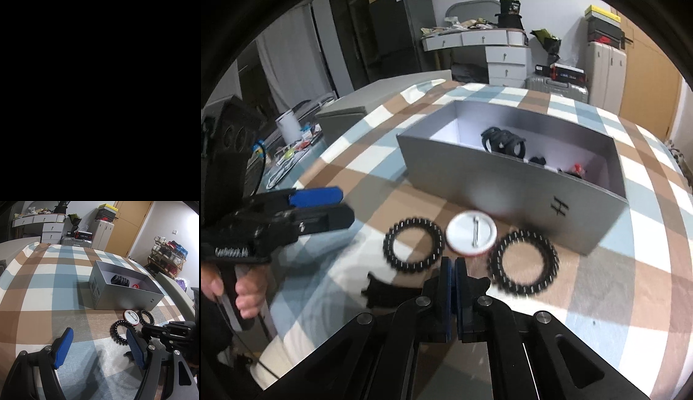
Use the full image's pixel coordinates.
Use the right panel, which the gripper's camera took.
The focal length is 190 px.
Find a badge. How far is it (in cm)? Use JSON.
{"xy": [471, 235], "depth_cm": 14.9}
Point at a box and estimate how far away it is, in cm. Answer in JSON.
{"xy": [512, 197], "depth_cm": 12.9}
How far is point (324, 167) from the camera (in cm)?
27.9
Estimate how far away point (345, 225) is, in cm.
11.7
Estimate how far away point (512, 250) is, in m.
0.139
